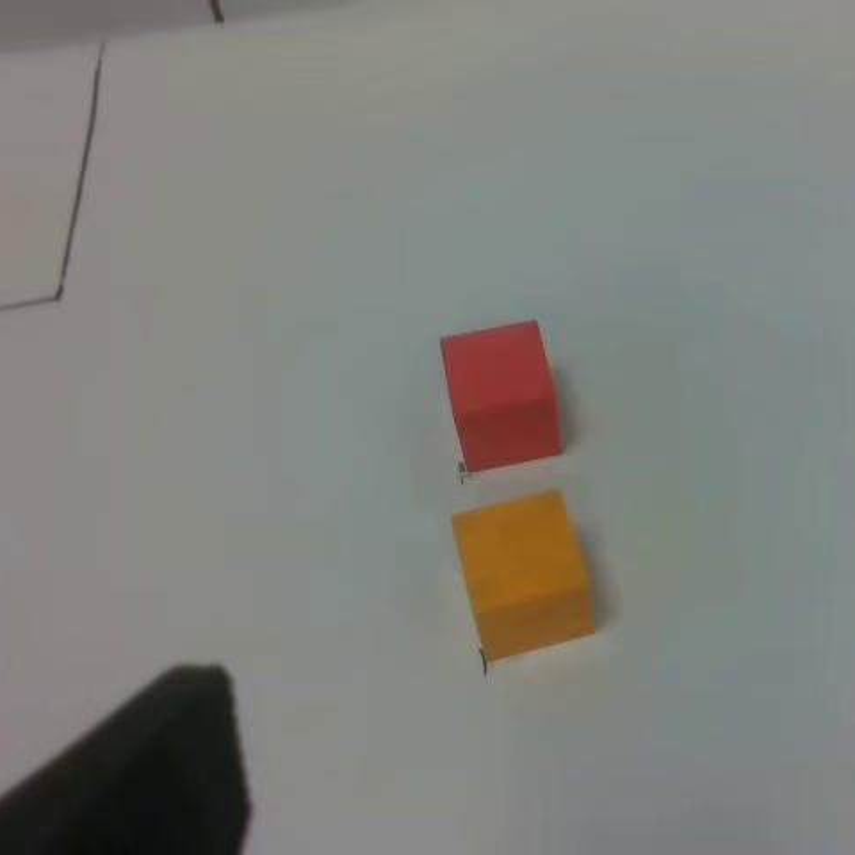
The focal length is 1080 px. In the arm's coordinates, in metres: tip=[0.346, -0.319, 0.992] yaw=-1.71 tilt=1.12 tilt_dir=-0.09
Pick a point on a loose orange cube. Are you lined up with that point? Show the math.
Loose orange cube: pixel (521, 572)
Where the gripper would land, going straight down: below the image
Error right in the image ~ -0.031 m
Error up in the image ~ 0.152 m
Image right, in the arm's axes = (cos(yaw), sin(yaw)) = (cos(-1.71), sin(-1.71)) = (-0.139, -0.990)
Image up, in the arm's axes = (-sin(yaw), cos(yaw)) = (0.990, -0.139)
Move = error right * image right + error up * image up = -0.031 * (-0.139, -0.990) + 0.152 * (0.990, -0.139) = (0.155, 0.010) m
Goal = tip + move = (0.346, -0.319) + (0.155, 0.010) = (0.501, -0.309) m
Length of the move = sqrt(0.155**2 + 0.010**2) = 0.155 m
Lined up (within 0.02 m)? 0.155 >= 0.02, so no
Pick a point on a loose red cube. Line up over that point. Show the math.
Loose red cube: pixel (501, 390)
Where the gripper would land, going straight down: below the image
Error right in the image ~ -0.038 m
Error up in the image ~ 0.231 m
Image right, in the arm's axes = (cos(yaw), sin(yaw)) = (cos(-1.71), sin(-1.71)) = (-0.139, -0.990)
Image up, in the arm's axes = (-sin(yaw), cos(yaw)) = (0.990, -0.139)
Move = error right * image right + error up * image up = -0.038 * (-0.139, -0.990) + 0.231 * (0.990, -0.139) = (0.234, 0.006) m
Goal = tip + move = (0.346, -0.319) + (0.234, 0.006) = (0.580, -0.313) m
Length of the move = sqrt(0.234**2 + 0.006**2) = 0.234 m
Lined up before moving (within 0.02 m)? 0.234 >= 0.02, so no
